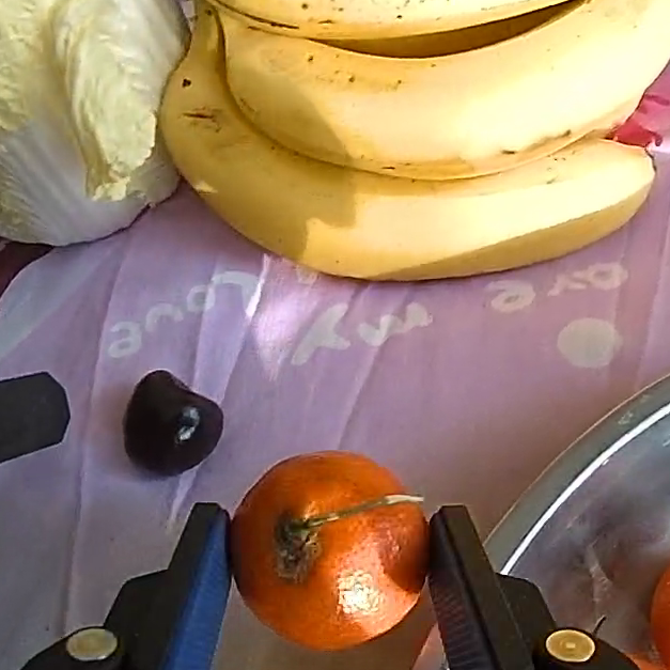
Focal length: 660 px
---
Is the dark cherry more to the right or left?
left
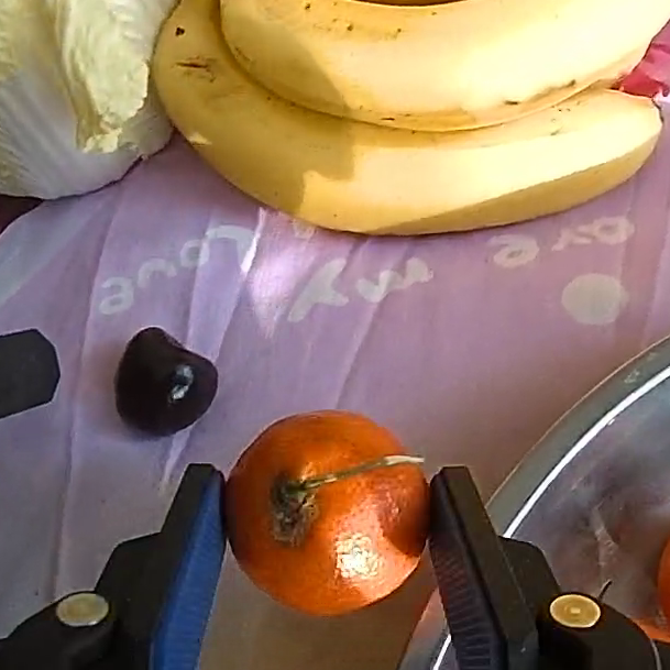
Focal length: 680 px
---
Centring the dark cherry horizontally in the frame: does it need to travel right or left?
right
